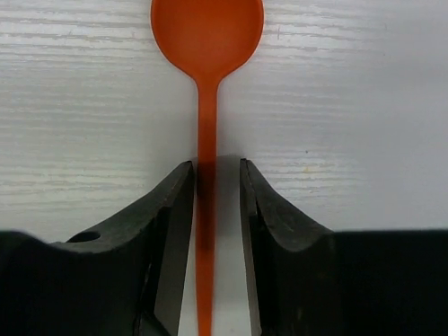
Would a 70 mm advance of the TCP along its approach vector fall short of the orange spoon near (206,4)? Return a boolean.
False
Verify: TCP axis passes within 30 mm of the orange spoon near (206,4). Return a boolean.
False
